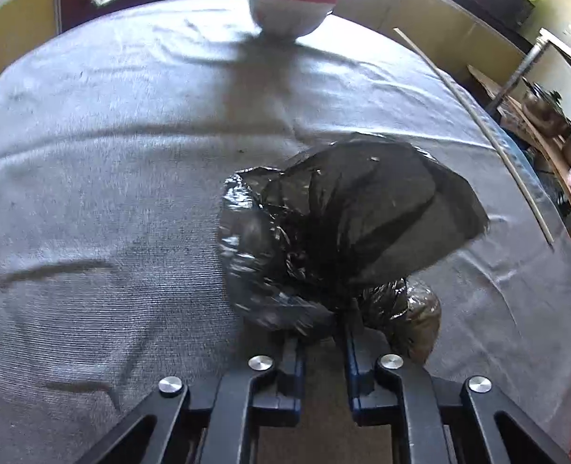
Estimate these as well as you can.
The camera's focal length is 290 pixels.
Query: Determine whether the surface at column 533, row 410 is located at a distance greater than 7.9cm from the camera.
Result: yes
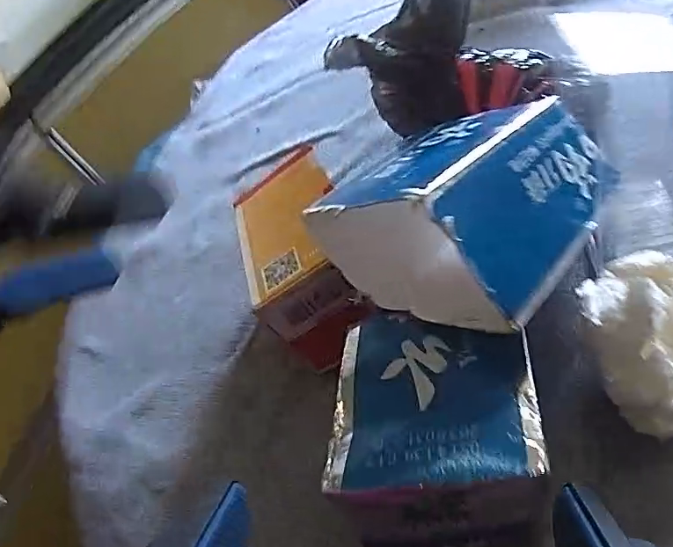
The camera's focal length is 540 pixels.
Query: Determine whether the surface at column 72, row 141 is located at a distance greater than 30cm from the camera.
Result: yes
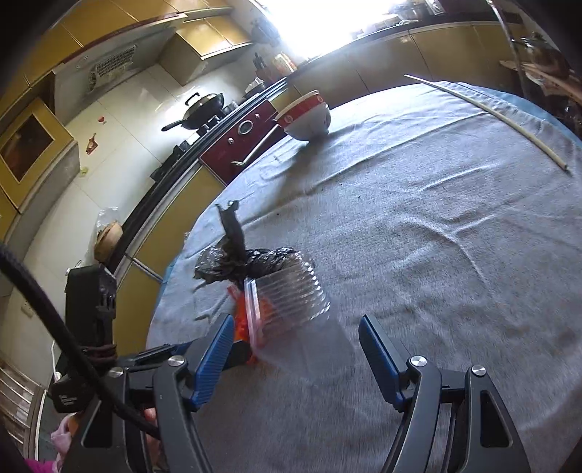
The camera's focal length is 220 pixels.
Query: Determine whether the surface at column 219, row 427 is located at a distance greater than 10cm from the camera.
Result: yes
